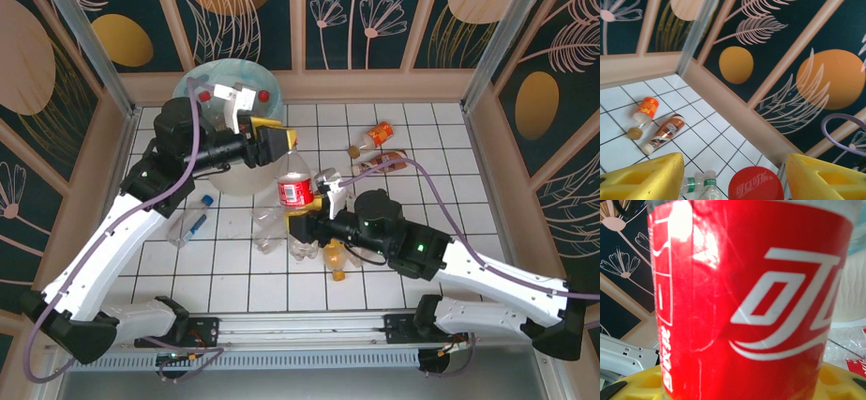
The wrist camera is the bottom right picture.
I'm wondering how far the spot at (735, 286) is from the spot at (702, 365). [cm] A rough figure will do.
3 centimeters
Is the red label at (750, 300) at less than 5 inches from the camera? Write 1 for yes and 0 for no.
1
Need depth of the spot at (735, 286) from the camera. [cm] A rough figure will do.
5 centimeters
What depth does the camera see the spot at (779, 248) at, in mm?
48 millimeters
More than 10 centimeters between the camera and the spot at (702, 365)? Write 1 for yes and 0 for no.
0
